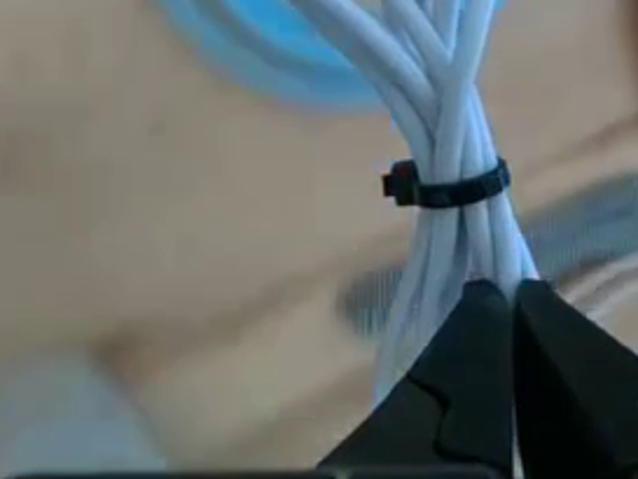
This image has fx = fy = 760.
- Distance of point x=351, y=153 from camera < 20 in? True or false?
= true
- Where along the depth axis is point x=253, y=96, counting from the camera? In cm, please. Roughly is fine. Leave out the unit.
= 27
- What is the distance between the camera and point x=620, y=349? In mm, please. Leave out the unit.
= 79
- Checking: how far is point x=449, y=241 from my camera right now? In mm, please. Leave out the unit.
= 113
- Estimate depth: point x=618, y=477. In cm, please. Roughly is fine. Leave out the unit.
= 6
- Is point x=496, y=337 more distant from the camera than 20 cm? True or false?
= false
